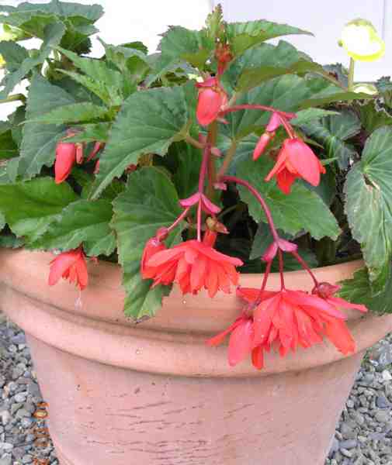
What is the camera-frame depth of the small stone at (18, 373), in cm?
129.5
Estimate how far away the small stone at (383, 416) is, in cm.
119.0
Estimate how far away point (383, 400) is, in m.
1.236
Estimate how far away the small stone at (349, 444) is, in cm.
111.4
